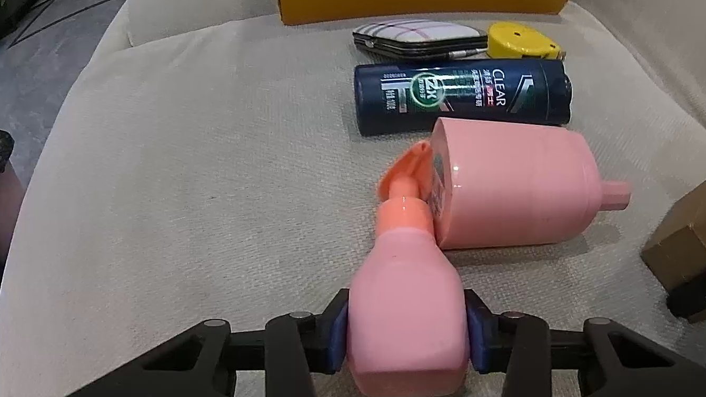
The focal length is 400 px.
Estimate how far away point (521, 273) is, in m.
0.189
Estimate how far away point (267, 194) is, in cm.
20.5
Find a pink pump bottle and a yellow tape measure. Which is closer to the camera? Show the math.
Pink pump bottle: at (407, 320), depth ≈ 11.6 cm
Yellow tape measure: at (509, 40), depth ≈ 27.2 cm
Depths: 11.6 < 27.2
Closer to the camera: pink pump bottle
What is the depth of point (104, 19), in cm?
121.4
